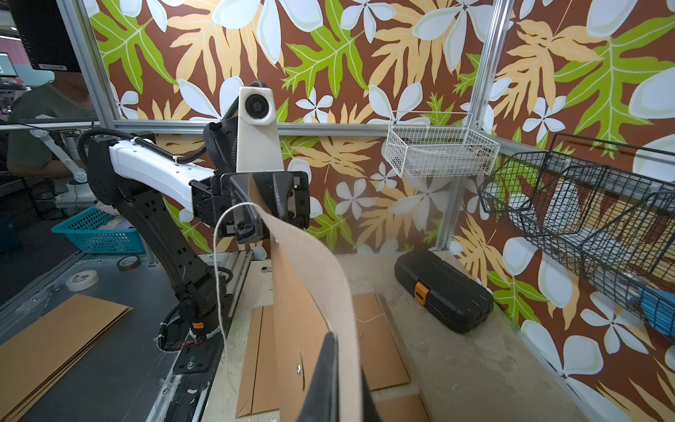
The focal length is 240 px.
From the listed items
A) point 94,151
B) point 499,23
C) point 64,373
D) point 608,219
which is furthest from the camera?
point 499,23

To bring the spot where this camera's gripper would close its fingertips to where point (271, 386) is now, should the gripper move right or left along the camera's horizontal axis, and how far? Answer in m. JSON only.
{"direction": "left", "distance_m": 0.129}

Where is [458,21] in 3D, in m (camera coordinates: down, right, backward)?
(-0.477, 0.333, -0.642)

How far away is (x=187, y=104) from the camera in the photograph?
2.066 feet

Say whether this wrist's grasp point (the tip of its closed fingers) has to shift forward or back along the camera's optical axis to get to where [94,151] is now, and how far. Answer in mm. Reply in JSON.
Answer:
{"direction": "forward", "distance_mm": 287}

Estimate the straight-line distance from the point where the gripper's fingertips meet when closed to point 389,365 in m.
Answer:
0.506

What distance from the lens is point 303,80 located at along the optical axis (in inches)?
25.40

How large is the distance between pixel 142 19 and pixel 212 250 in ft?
2.010

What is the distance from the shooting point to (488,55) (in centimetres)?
66.9

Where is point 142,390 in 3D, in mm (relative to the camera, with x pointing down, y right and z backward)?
(324, -375, -457)

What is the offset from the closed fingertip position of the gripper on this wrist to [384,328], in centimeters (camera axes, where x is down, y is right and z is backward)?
(22.4, 12.0, -49.5)

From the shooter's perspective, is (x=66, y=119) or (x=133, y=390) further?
(x=66, y=119)

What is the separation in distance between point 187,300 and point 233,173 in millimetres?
387

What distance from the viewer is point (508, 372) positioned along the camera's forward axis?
50.8 centimetres

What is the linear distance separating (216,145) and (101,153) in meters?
0.246

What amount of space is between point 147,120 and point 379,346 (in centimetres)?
79.2

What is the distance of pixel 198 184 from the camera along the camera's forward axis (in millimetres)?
337

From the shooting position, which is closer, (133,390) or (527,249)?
(133,390)

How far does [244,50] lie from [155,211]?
0.423 metres

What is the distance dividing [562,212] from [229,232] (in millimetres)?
647

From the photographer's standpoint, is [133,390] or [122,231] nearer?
[133,390]

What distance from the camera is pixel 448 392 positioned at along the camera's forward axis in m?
0.472

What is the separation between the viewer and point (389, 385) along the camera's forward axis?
1.571ft

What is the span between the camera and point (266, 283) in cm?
72.1

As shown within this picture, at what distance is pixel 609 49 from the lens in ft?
1.384

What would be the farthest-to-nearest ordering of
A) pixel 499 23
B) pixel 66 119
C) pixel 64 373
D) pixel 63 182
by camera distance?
pixel 63 182, pixel 66 119, pixel 499 23, pixel 64 373

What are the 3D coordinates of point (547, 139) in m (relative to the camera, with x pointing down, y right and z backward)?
(-0.151, 0.478, -0.534)
